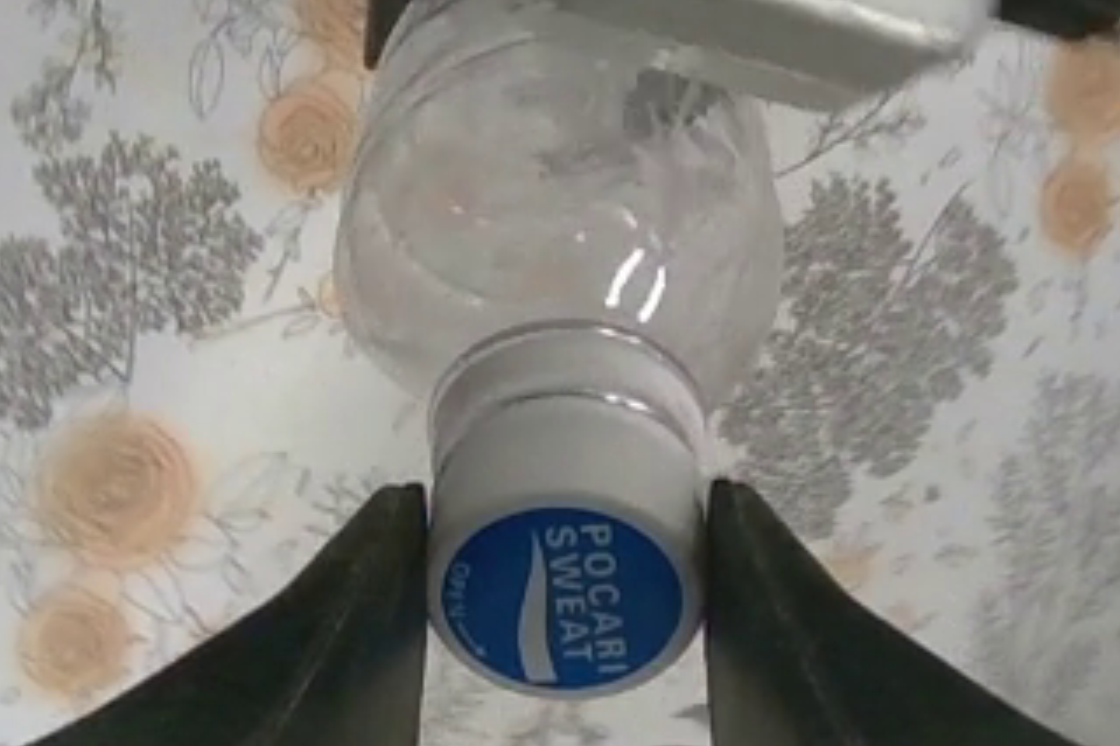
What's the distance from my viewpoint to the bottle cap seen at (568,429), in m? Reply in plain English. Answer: The bottle cap seen at (568,429) is at a depth of 0.137 m.
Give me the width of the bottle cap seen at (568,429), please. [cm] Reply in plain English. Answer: The bottle cap seen at (568,429) measures 2.7 cm across.
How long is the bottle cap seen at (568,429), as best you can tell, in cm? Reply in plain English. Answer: The real-world length of the bottle cap seen at (568,429) comes to approximately 3.9 cm.
